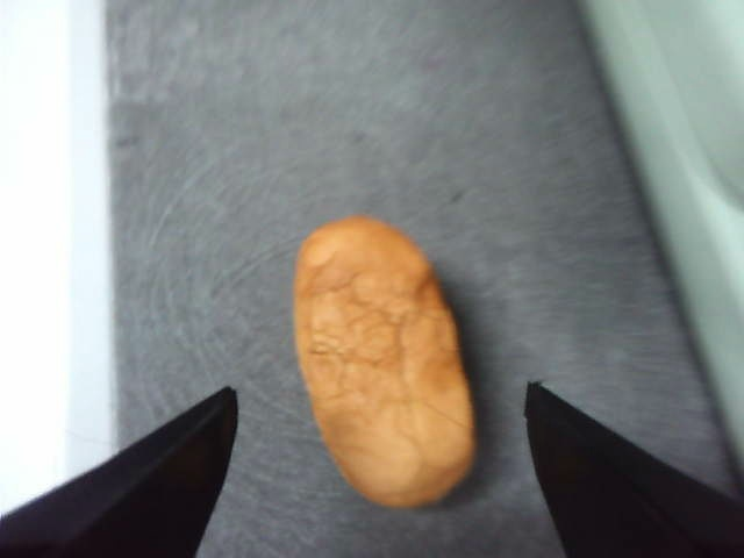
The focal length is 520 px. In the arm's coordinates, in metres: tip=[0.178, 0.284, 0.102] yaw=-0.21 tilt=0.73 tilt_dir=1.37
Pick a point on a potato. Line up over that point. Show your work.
Potato: pixel (384, 362)
Where the gripper would land: (383, 416)
Error right in the image ≈ 0.001 m
Error up in the image ≈ 0.016 m
Image right, in the arm's axes = (cos(yaw), sin(yaw)) = (cos(-0.21), sin(-0.21)) = (0.978, -0.208)
Image up, in the arm's axes = (-sin(yaw), cos(yaw)) = (0.208, 0.978)
Move = error right × image right + error up × image up = 0.001 × (0.978, -0.208) + 0.016 × (0.208, 0.978) = (0.004, 0.015) m
New position = tip + move = (0.178, 0.284) + (0.004, 0.015) = (0.182, 0.299) m
Length of the move = √(0.004² + 0.015²) = 0.016 m
Already lined up (within 0.02 m)? 0.016 < 0.02, so yes
